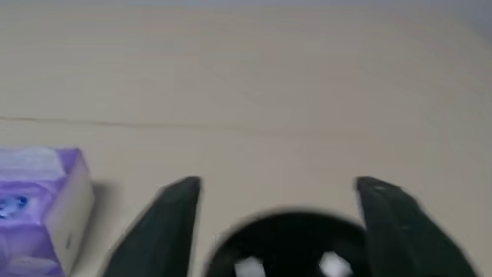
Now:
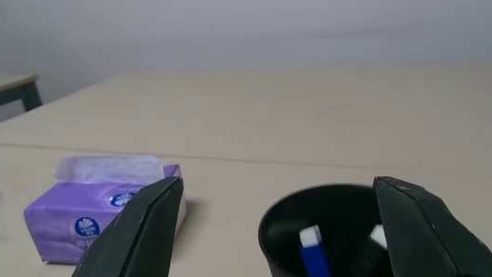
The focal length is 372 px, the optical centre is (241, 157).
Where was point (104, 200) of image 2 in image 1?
out of view
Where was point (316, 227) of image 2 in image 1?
[264, 261]
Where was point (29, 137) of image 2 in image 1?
out of view
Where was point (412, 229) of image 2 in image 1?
on the gripper
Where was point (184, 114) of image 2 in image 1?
[76, 65]
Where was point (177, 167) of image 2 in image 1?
[77, 151]
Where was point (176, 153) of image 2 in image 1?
[71, 120]
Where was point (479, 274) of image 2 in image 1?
on the gripper
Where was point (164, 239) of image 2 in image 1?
on the gripper
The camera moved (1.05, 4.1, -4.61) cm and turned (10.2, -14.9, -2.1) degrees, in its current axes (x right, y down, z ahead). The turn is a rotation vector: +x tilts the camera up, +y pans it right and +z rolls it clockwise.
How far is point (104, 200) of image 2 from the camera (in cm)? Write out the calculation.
Same point in image 1: out of view, so can't triangulate
Estimated depth ≈ 32.7 cm
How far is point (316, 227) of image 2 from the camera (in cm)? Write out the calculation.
Same point in image 1: (264, 261)
Lens distortion: small
Corrected for the turn = (264, 261) rotated by (-10.2, 14.9, 2.1) degrees = (365, 348)
Parallax in y = 348 − 227 = 121 px
Pixels from centre = 348 − 157 = 191 px
Depth = (focal length × move down − pixels from centre × move ahead) ÷ parallax = (372 × 4.1 − 191 × (-4.61)) ÷ 121 = (1525.2 − (-880.51)) ÷ 121 = 2405.71 ÷ 121 = 19.9 cm
